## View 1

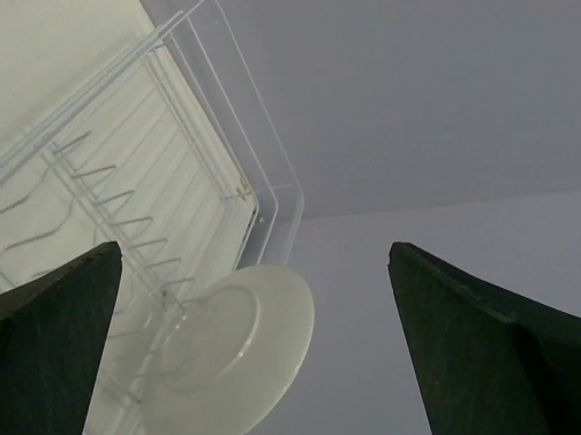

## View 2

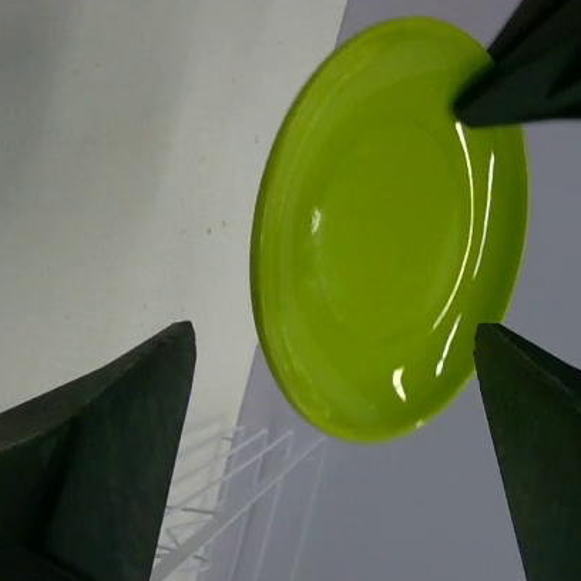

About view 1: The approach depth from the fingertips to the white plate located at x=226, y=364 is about six centimetres.
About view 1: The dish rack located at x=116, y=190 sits thirty-six centimetres from the gripper's fingertips.
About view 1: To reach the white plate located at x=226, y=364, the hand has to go left.
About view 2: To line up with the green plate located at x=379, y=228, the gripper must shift right.
